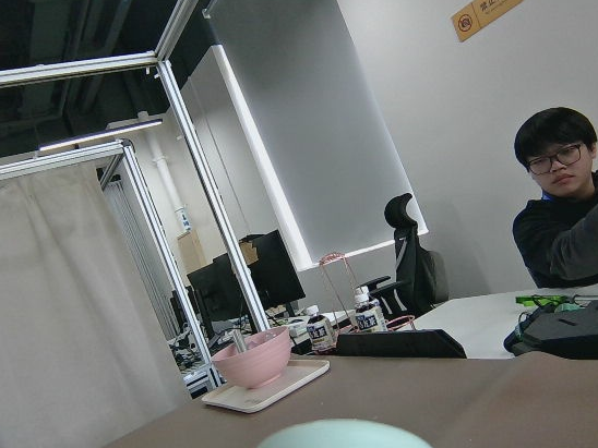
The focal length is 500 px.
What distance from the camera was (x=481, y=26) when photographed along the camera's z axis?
2750 mm

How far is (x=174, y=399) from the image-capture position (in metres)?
1.846

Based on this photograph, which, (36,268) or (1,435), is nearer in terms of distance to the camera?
(1,435)

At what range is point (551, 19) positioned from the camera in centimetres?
245.6

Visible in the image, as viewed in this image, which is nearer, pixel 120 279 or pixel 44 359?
pixel 44 359

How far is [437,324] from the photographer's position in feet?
5.028

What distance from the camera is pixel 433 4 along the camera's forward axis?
2946mm

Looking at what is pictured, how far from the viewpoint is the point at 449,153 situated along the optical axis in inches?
123.61

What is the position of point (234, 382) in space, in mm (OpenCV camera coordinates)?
(-150, 366, 1155)

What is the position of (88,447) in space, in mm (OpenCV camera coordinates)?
(-700, 746, 1660)

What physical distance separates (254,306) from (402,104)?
231.5 cm

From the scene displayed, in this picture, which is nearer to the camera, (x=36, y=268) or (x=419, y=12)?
(x=36, y=268)

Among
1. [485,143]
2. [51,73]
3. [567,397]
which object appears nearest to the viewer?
[567,397]

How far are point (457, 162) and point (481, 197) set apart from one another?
0.260 m

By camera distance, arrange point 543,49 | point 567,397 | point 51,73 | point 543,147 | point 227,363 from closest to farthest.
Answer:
point 567,397
point 227,363
point 51,73
point 543,147
point 543,49

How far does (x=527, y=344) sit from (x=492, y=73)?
92.75 inches

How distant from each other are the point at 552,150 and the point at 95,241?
1539 millimetres

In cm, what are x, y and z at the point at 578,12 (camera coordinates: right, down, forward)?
(129.4, -97.9, 235.2)

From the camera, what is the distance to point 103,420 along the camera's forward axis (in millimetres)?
1703

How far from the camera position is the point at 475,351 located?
116.0 cm

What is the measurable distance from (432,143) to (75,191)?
2.188m

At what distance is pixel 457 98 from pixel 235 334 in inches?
89.76

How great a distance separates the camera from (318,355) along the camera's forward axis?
4.145 feet
